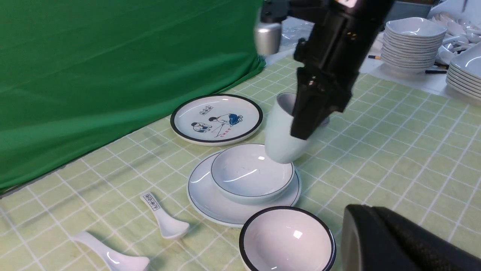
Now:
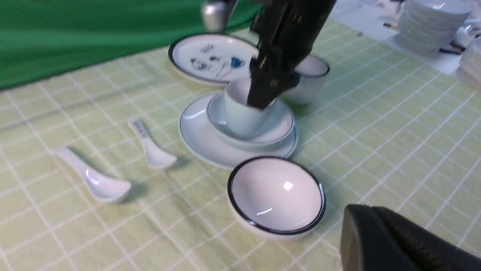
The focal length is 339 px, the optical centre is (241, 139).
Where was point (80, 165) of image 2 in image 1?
[100, 247]
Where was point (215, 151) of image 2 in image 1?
[224, 210]
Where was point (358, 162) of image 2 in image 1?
[364, 198]
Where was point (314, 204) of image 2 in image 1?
[325, 249]
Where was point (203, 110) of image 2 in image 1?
[208, 172]
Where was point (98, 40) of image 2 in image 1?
[105, 124]
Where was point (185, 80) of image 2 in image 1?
[188, 145]
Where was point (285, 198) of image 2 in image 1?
[297, 248]
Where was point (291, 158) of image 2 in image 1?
[297, 205]
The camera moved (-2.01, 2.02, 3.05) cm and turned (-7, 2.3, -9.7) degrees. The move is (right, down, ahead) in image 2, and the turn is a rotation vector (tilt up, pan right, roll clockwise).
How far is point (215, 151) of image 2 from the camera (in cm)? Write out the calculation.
Same point in image 1: (224, 210)
Lens distortion: small
With the camera's turn undone = (224, 210) rotated by (7, -2.3, 9.7) degrees = (203, 163)
Disparity in x = 203 - 215 = -12 px
Pixels from centre = 203 - 241 = -38 px
Depth = (focal length * move right - pixels from centre * move ahead) / disparity = (339 * (-2.01) - (-38) * 3.05) / (-12) = (-681.39 - (-115.9)) / (-12) = -565.49 / (-12) = 47.1 cm
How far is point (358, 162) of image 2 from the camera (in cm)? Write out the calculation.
Same point in image 1: (364, 198)
Lens distortion: small
With the camera's turn undone = (364, 198) rotated by (7, -2.3, 9.7) degrees = (339, 174)
Disparity in x = 339 - 358 = -19 px
Pixels from centre = 339 - 241 = 98 px
Depth = (focal length * move right - pixels from centre * move ahead) / disparity = (339 * (-2.01) - 98 * 3.05) / (-19) = (-681.39 - 298.9) / (-19) = -980.29 / (-19) = 51.6 cm
